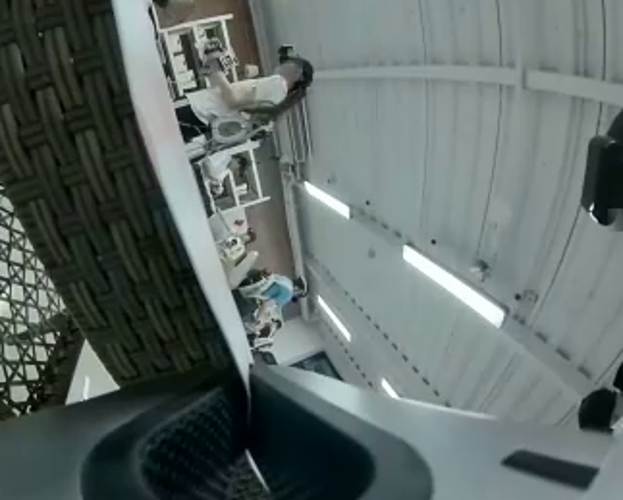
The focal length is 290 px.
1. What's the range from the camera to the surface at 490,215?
247.3 centimetres
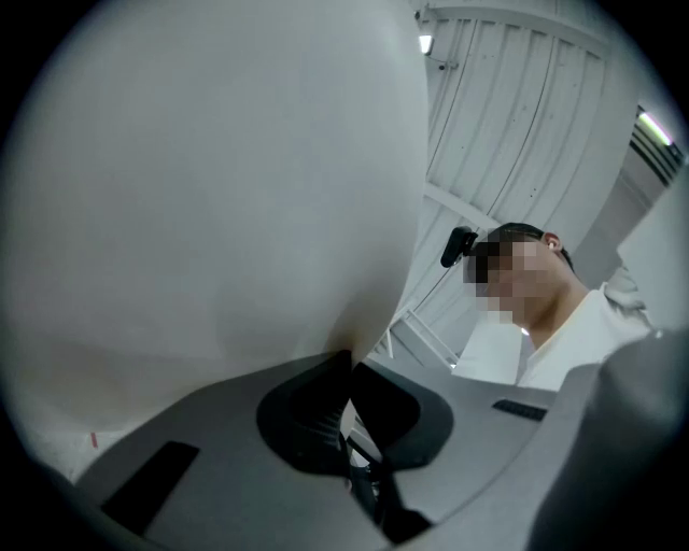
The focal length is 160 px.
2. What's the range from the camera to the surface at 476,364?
61.0 centimetres
